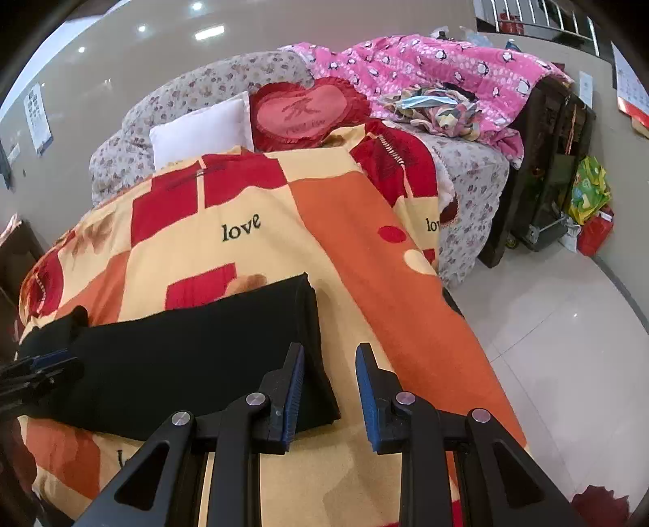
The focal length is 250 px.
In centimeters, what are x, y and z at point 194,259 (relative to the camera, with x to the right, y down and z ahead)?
(-15.0, -3.3, 25.7)

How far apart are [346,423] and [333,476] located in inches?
1.33

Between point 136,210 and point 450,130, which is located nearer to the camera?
point 136,210

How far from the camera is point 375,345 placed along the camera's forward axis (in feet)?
0.52

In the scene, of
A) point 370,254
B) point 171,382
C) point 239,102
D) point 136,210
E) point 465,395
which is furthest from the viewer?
point 239,102

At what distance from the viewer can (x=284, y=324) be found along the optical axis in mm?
159

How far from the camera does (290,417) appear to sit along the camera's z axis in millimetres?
76

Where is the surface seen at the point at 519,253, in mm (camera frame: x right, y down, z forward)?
(925, -164, 923)

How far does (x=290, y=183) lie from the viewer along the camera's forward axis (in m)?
0.30

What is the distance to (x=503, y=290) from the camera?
31.93 inches

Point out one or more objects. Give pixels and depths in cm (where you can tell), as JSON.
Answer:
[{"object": "dark cabinet", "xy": [547, 170]}, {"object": "pink quilt", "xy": [438, 77]}, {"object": "pants", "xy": [194, 357], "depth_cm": 15.9}, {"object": "tiled floor", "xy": [568, 345]}]

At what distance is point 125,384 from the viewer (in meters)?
0.15

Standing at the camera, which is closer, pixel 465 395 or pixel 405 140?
pixel 465 395

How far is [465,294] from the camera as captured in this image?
0.82m

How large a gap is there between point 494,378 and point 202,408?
0.653 feet

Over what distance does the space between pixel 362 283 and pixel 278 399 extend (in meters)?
0.13

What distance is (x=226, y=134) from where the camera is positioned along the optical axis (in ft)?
2.27

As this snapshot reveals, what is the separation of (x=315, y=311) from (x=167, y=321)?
131 mm
